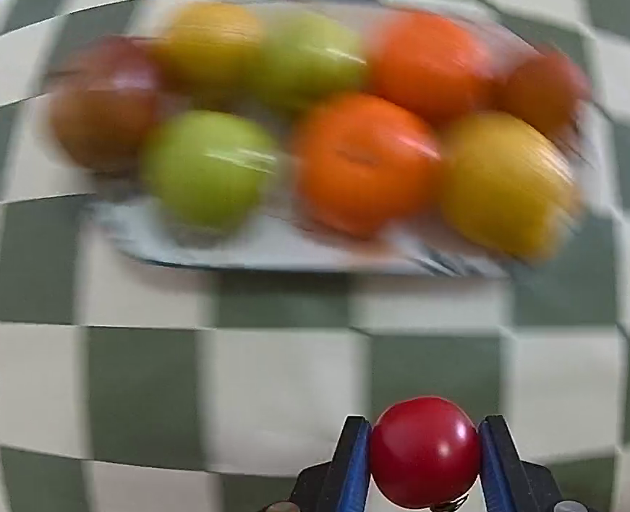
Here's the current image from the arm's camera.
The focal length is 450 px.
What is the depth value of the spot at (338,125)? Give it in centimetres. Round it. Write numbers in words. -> twenty centimetres
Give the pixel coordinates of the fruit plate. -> (302,262)
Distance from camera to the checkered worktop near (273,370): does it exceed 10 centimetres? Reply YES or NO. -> YES
